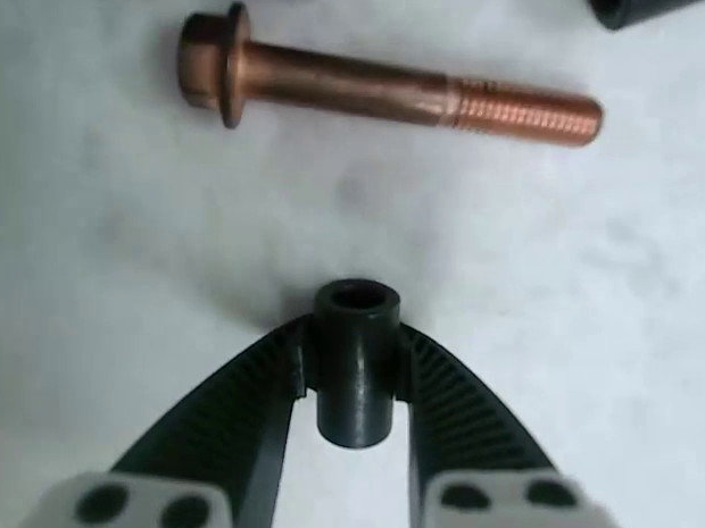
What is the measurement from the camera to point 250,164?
133 mm

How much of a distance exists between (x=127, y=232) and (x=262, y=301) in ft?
0.135

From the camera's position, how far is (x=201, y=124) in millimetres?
129

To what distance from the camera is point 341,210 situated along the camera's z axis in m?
0.139

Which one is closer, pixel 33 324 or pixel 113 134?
pixel 113 134

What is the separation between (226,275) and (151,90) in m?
0.052

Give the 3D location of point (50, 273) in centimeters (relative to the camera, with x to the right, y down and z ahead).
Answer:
(-8.5, 0.3, 14.6)

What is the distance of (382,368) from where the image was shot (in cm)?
12.9

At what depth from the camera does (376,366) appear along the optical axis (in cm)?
12.8

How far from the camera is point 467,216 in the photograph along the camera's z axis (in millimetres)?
140

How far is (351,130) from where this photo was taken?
130mm

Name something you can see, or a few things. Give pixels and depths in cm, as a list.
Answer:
- sleeve [356, 382]: 12.8 cm

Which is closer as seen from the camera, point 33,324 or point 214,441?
point 214,441

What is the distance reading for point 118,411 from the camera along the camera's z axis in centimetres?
17.0

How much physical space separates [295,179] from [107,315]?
0.071 m

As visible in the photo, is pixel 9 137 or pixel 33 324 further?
pixel 33 324

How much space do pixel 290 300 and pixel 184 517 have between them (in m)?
0.083

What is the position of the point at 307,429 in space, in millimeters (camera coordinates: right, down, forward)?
(-15, 55, 172)
